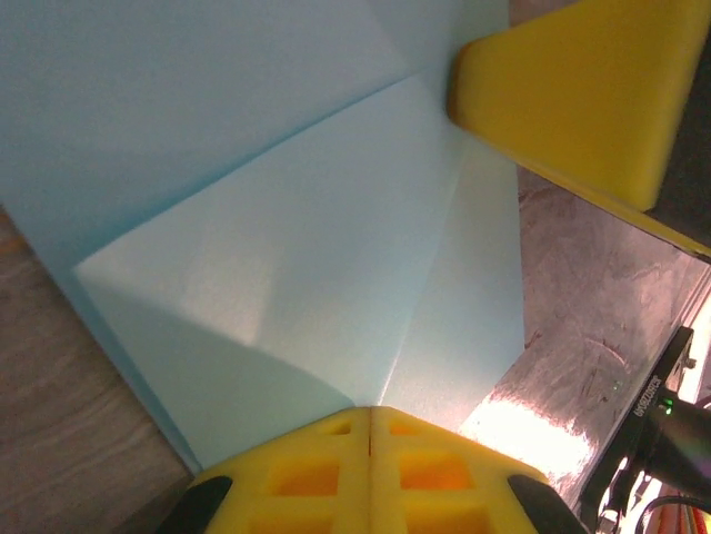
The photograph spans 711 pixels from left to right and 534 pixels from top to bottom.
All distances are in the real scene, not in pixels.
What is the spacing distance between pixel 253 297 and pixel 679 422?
0.350m

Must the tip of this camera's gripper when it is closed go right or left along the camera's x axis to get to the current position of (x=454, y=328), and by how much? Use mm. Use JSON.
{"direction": "right", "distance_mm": 22}

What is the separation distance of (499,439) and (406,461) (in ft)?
0.309

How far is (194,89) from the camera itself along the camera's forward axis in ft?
0.176

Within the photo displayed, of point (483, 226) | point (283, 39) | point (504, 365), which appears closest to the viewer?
point (283, 39)

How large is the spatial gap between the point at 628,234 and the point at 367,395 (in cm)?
16.5

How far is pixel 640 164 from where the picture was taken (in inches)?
2.52

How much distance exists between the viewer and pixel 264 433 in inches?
2.93

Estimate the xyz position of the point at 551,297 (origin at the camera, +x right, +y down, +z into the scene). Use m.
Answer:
(0.066, 0.010, 0.151)

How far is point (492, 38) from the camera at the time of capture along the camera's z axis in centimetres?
7.7

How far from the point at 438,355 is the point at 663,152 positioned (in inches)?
2.52

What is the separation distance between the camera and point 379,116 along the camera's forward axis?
0.248 ft

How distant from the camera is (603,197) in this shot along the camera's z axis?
0.071 m

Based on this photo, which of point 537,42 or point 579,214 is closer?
point 537,42

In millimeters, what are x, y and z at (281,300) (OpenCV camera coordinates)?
(-13, 5, 70)

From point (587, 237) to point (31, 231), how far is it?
0.166 meters

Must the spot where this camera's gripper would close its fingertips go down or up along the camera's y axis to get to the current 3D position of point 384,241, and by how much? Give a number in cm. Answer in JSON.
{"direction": "up", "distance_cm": 4.0}

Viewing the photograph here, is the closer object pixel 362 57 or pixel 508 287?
pixel 362 57

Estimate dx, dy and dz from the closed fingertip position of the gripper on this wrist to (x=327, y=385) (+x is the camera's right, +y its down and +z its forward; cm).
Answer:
(-0.8, -1.3, -1.1)

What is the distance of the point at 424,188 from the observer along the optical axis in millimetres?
89

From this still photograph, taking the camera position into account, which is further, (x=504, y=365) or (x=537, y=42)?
(x=504, y=365)

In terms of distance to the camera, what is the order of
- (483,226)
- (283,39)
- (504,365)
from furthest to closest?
(504,365) > (483,226) > (283,39)

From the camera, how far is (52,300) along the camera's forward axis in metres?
0.049

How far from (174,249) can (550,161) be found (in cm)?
6.0

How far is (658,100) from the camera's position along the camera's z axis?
0.061 metres

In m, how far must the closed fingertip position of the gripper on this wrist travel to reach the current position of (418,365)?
0.019

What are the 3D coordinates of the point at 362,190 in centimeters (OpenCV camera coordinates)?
(0.0, -1.4, 7.7)
